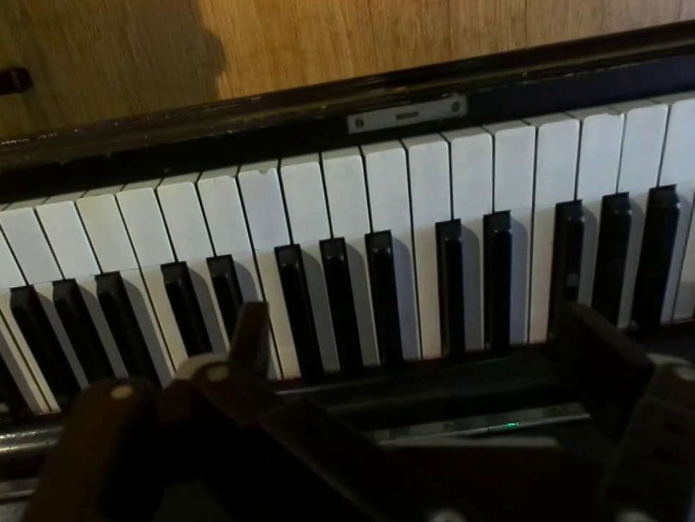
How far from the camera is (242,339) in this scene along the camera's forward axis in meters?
0.130

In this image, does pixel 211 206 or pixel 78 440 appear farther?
pixel 211 206

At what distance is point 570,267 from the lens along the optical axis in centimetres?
32.8

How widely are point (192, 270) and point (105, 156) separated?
83 millimetres

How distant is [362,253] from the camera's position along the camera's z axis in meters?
0.320

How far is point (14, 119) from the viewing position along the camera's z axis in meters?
1.001

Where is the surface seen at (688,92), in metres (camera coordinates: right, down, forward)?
(0.189, -0.094, 0.313)

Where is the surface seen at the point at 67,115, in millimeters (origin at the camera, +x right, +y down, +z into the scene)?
(-549, -285, 1005)

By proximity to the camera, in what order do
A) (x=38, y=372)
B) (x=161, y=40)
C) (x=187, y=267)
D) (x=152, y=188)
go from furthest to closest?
(x=161, y=40), (x=38, y=372), (x=187, y=267), (x=152, y=188)

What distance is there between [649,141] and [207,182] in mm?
244

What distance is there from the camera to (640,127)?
300mm

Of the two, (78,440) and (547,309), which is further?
(547,309)

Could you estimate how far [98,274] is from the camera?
1.022 feet

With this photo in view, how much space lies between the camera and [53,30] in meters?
0.945

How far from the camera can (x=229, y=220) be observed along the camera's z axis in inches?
11.92

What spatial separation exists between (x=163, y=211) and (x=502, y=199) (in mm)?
194

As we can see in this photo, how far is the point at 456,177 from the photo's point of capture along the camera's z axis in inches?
11.97

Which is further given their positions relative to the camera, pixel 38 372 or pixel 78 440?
pixel 38 372

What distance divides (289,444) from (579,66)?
0.298 metres

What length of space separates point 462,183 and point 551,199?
53 millimetres

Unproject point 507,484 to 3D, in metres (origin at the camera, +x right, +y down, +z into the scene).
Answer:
(0.026, 0.036, 0.088)

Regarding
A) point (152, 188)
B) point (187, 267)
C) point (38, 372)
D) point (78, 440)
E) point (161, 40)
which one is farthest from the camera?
point (161, 40)

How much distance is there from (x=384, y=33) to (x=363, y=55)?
0.176ft
